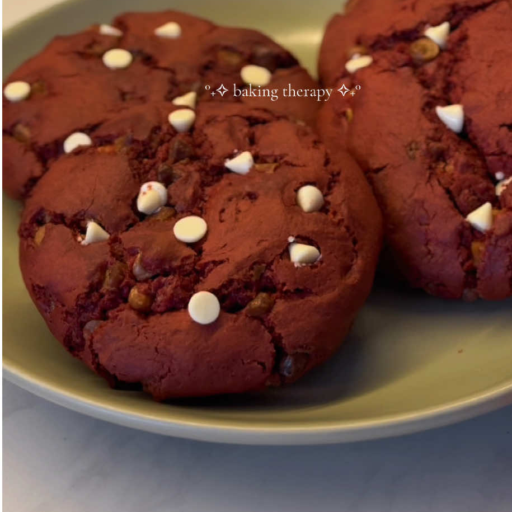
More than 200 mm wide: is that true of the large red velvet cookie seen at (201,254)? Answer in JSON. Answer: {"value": false}
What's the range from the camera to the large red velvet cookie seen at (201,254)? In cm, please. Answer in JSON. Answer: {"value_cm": 35.2}
